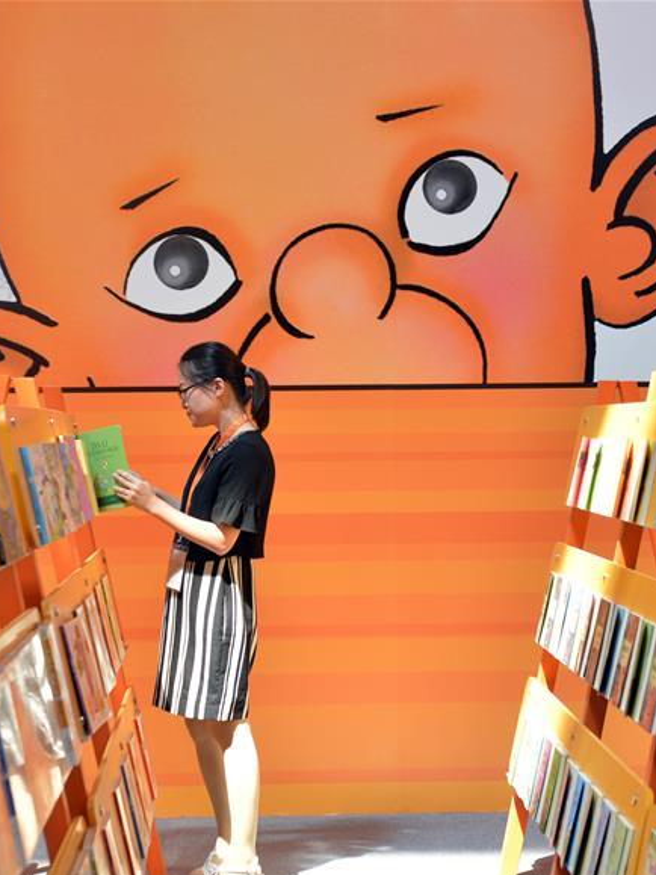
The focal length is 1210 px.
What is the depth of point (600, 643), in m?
2.852
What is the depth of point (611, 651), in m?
2.723
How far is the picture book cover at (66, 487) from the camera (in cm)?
264.3
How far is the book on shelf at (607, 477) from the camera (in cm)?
298.4
